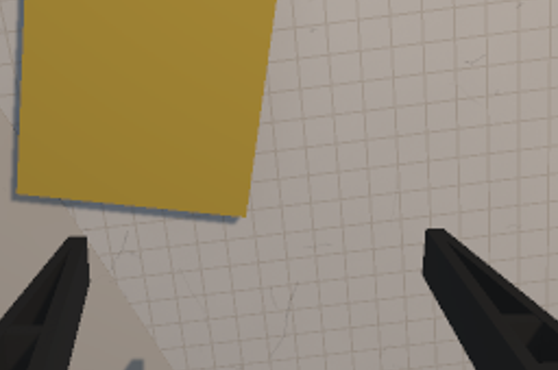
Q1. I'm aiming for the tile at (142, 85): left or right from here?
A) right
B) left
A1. B

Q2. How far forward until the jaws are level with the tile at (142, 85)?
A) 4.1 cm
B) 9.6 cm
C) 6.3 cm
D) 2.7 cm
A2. B

